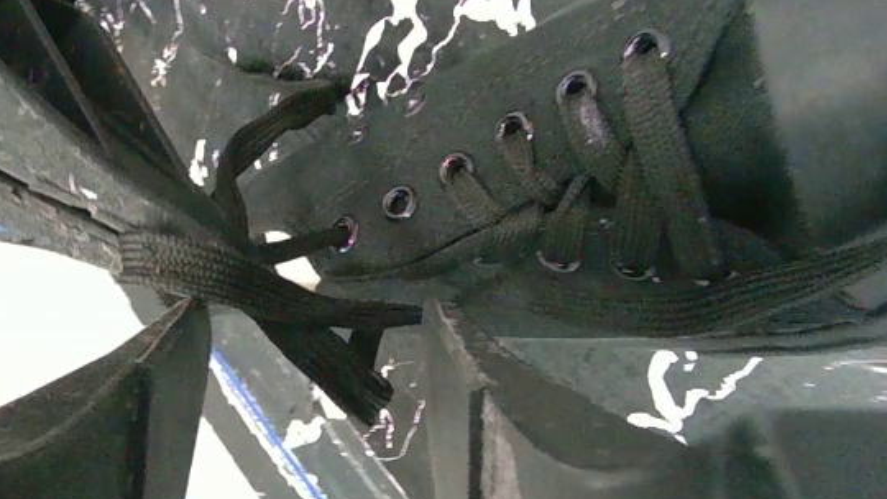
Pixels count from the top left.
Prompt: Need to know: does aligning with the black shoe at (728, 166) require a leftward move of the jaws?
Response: No

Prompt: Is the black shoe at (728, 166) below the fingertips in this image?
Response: No

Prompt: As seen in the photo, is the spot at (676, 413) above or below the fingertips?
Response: Below

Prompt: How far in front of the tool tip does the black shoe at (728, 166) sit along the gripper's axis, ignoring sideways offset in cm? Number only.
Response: 0.6

